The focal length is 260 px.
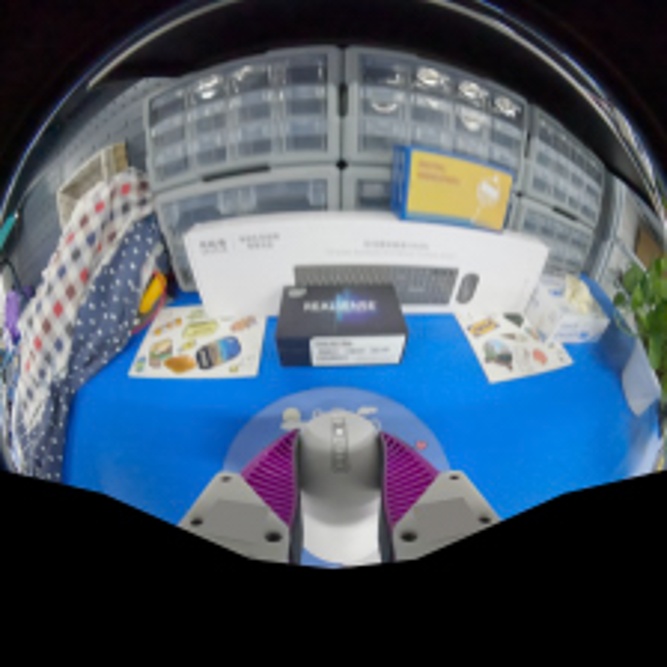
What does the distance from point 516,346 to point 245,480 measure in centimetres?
38.8

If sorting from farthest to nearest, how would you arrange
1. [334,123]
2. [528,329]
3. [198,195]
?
[528,329], [198,195], [334,123]

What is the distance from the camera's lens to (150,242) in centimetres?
32.1

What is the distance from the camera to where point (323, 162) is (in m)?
0.279

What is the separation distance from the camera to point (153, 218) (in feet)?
1.041

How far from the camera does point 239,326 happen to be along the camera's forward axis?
354mm

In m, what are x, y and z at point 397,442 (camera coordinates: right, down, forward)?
(0.036, 0.062, 0.135)

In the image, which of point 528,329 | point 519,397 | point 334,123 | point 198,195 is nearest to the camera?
point 334,123

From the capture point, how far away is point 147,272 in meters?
0.328

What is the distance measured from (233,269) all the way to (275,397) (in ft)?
0.558

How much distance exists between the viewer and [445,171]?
0.748 ft

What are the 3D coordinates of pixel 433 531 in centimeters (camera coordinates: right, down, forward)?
(3.2, 6.4, 6.0)

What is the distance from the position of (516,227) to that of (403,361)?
0.993ft

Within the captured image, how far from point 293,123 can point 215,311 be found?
28.4 centimetres

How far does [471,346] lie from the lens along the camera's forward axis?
0.324 meters

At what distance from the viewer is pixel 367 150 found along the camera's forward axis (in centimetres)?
26.6

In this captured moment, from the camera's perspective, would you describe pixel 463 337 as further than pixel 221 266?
Yes

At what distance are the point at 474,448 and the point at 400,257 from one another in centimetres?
23.8

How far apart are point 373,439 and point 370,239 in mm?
230

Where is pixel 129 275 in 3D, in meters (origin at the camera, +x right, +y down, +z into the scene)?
(-0.307, -0.086, 0.292)

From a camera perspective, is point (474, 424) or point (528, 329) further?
point (528, 329)

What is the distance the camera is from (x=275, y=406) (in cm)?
26.3
